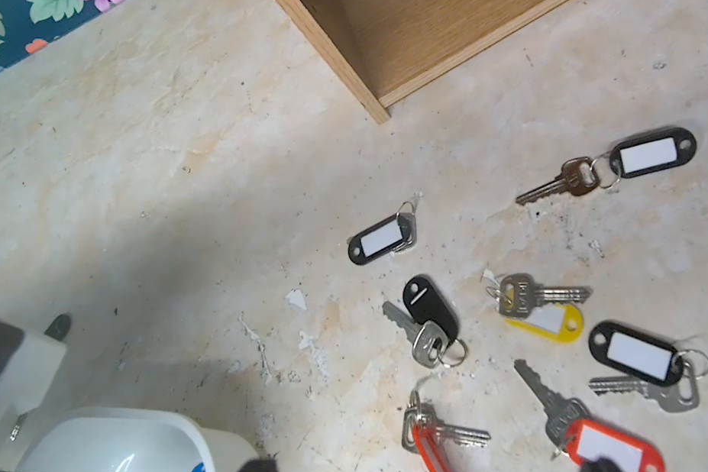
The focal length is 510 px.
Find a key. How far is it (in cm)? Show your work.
Location: (580, 179)
Endpoints: (516, 202), (596, 169)
Span in the image = sqrt((596 - 516)**2 + (202 - 169)**2) = 87 px
Physical span ~ 5.2 cm
Distance from the camera = focal length * physical span / span in the image = 510 * 5.2 / 87 = 30.5 cm
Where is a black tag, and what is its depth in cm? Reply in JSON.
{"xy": [630, 350], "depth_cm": 27.6}
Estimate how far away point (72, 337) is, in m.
0.439
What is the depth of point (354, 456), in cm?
31.3
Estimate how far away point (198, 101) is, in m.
0.488
